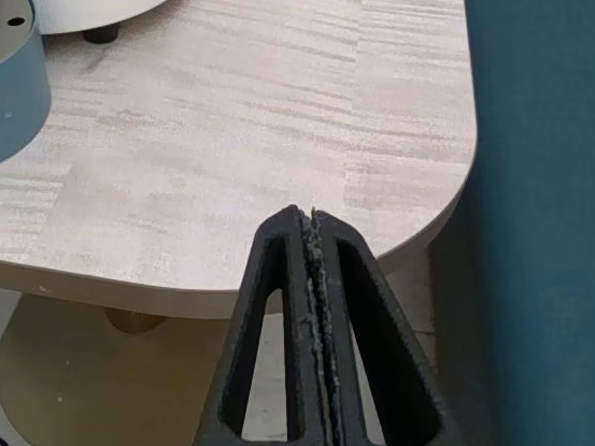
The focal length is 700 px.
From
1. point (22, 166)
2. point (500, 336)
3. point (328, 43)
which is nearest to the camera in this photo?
point (22, 166)

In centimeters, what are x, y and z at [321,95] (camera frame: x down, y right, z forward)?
(-7.1, 1.2, 39.4)

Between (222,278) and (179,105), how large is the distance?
12.0 cm

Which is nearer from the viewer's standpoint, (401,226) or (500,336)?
(401,226)

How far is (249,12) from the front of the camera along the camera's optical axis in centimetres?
44.5

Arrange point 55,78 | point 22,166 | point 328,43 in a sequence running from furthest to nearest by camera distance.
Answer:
point 328,43, point 55,78, point 22,166

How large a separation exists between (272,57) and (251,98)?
43mm

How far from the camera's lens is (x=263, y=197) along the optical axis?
33.3 centimetres

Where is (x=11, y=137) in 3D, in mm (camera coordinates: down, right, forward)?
(-41, -136, 322)

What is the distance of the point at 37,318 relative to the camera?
107.1cm

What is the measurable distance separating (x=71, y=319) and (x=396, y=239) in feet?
2.861

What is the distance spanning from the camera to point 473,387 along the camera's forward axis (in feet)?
2.501

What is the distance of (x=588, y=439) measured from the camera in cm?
62.1

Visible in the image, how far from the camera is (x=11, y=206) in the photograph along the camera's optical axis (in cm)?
30.7

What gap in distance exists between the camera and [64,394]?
98.9cm

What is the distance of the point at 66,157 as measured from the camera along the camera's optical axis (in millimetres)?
334

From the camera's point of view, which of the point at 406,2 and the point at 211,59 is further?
the point at 406,2

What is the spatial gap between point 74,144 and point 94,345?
0.772 metres

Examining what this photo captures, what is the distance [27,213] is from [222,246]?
8.9cm

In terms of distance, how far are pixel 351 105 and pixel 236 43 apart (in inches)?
3.29

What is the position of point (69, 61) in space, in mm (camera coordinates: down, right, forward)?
(-90, -129, 386)

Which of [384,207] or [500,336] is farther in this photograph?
[500,336]

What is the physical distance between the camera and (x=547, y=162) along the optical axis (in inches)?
34.35
